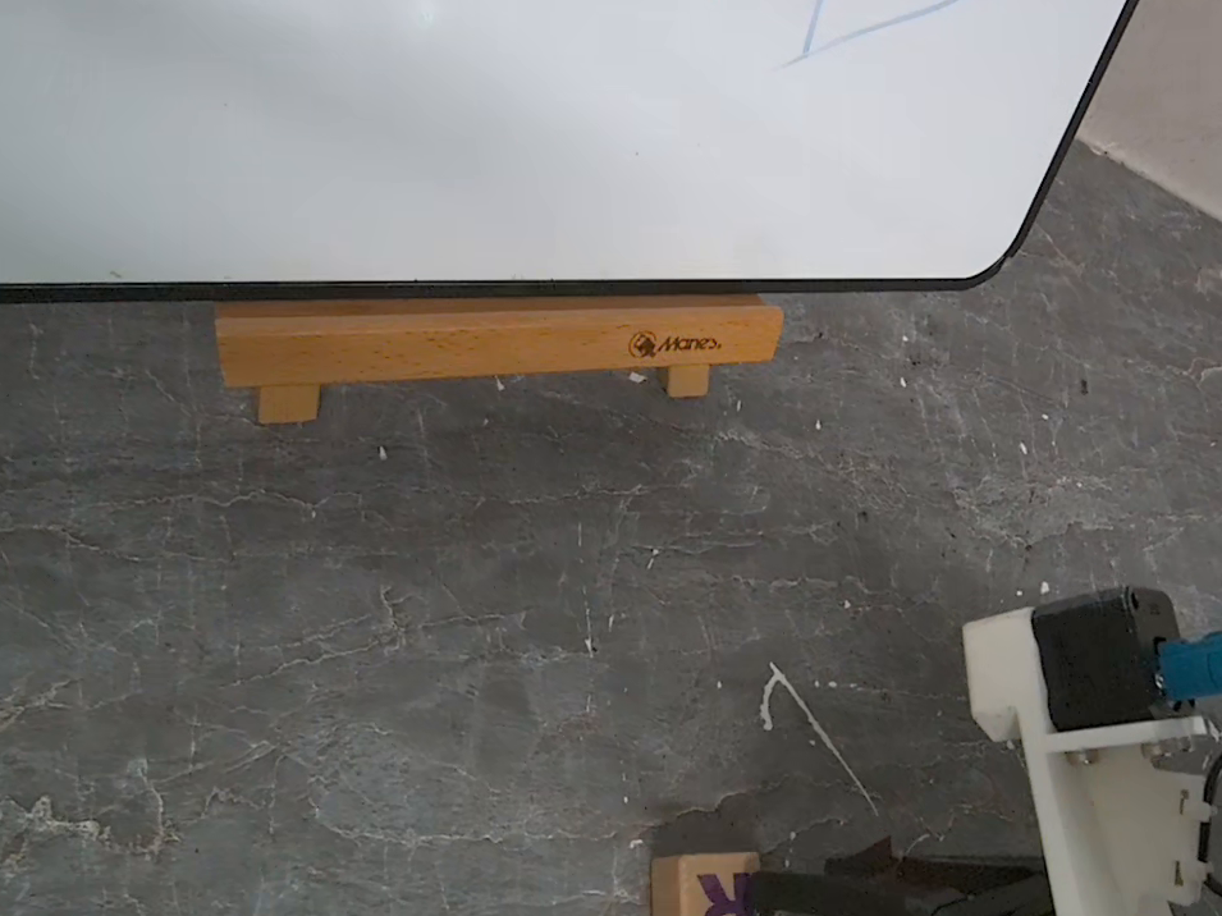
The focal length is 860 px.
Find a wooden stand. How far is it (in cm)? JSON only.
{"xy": [291, 347], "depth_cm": 25.5}
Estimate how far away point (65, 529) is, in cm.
27.0
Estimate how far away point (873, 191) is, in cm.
32.3
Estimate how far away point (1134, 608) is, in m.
0.214
